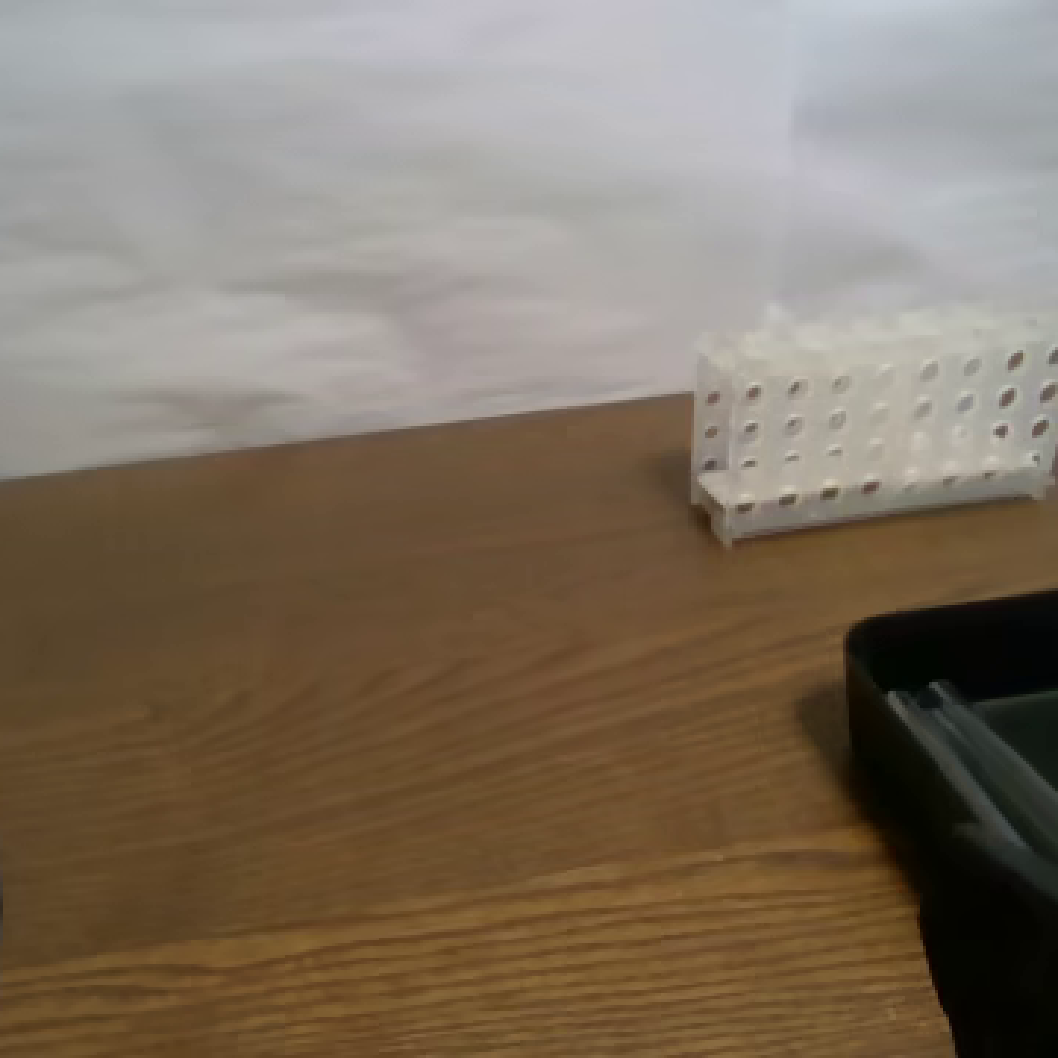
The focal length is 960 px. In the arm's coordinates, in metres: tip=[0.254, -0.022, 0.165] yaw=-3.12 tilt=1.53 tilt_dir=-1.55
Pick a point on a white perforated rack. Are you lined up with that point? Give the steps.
White perforated rack: at (874, 415)
Spot straight below the gripper: below the picture
Error right in the picture ≈ 0.185 m
Error up in the picture ≈ 0.373 m
Picture right, in the arm's axes = (cos(yaw), sin(yaw)) = (cos(-3.12), sin(-3.12)) = (-1.000, -0.022)
Picture up, in the arm's axes = (-sin(yaw), cos(yaw)) = (0.022, -1.000)
Move = error right × picture right + error up × picture up = 0.185 × (-1.000, -0.022) + 0.373 × (0.022, -1.000) = (-0.177, -0.377) m
Goal = tip + move = (0.254, -0.022) + (-0.177, -0.377) = (0.077, -0.399) m
Distance to move = √((-0.177)² + (-0.377)²) = 0.416 m
Lined up (within 0.02 m)? 0.416 ≥ 0.02, so no
